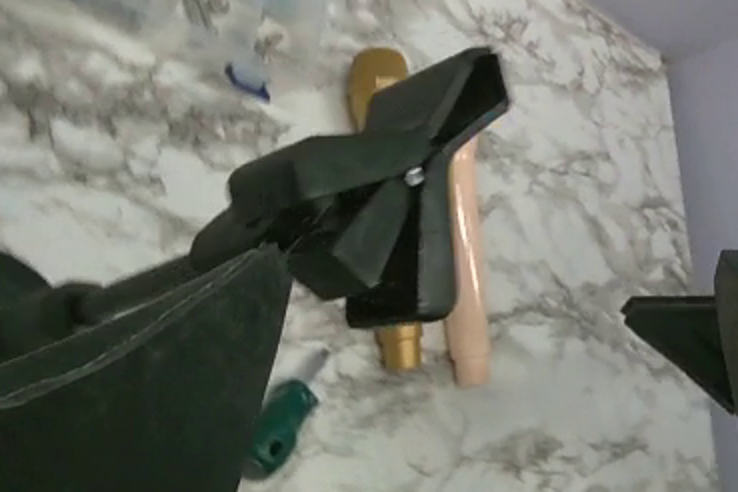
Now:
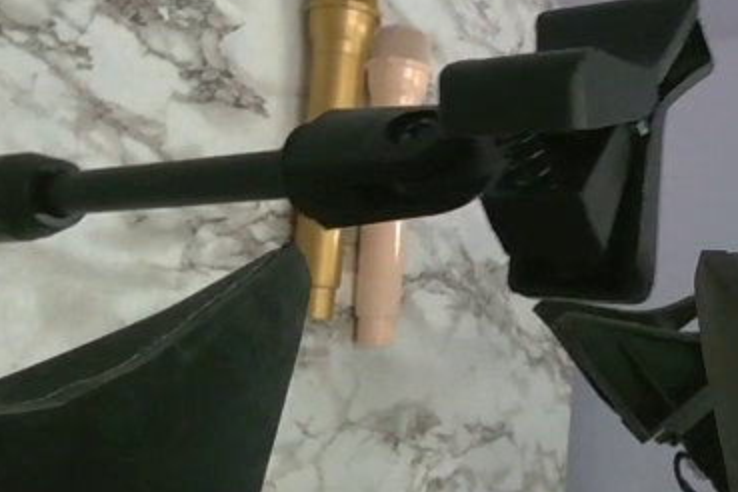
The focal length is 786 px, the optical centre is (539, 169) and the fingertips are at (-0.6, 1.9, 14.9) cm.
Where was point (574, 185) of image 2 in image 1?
[331, 243]
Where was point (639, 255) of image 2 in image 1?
[426, 282]
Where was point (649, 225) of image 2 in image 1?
[439, 255]
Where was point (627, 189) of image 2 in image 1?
[404, 233]
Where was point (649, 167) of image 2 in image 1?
[426, 211]
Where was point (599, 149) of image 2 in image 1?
[360, 207]
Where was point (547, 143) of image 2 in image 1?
[327, 207]
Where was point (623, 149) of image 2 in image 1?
[397, 200]
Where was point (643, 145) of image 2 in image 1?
[417, 193]
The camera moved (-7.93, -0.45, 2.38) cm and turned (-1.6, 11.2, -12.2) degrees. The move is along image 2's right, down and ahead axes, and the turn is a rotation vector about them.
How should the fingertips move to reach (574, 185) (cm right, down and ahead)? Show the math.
Same point in image 1: (331, 243)
Lens distortion: small
With the camera's turn undone = (331, 243) rotated by (1.6, -11.2, 12.2) degrees = (147, 160)
Parallax in x = 147 - 574 = -427 px
Pixels from centre = 147 - 539 = -392 px
Depth = (focal length * move right - pixels from centre * move ahead) / parallax = (786 * (-7.93) - (-392) * 2.38) / (-427) = (-6232.98 - (-932.96)) / (-427) = -5300.02 / (-427) = 12.4 cm
Right of the camera = (x - centre x) * depth / focal length = (574 - 539) * 12.4 / 786 = 0.6 cm
Down from the camera = (y - centre y) * depth / focal length = (185 - 169) * 12.4 / 786 = 0.3 cm
From the fingertips = (right, down, depth) - fingertips = (0.6, 0.3, 12.4) - (-0.6, 1.9, 14.9) = (1.2, -1.6, -2.5) cm
Between the fingers? no
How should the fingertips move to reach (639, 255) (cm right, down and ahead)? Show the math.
Same point in image 1: (426, 282)
Lens distortion: small
With the camera's turn undone = (426, 282) rotated by (1.6, -11.2, 12.2) degrees = (244, 221)
Parallax in x = 244 - 639 = -395 px
Pixels from centre = 244 - 539 = -295 px
Depth = (focal length * move right - pixels from centre * move ahead) / parallax = (786 * (-7.93) - (-295) * 2.38) / (-395) = (-6232.98 - (-702.1)) / (-395) = -5530.88 / (-395) = 14.0 cm
Right of the camera = (x - centre x) * depth / focal length = (639 - 539) * 14.0 / 786 = 1.8 cm
Down from the camera = (y - centre y) * depth / focal length = (255 - 169) * 14.0 / 786 = 1.5 cm
From the fingertips = (right, down, depth) - fingertips = (1.8, 1.5, 14.0) - (-0.6, 1.9, 14.9) = (2.4, -0.4, -0.9) cm
Between the fingers? maybe
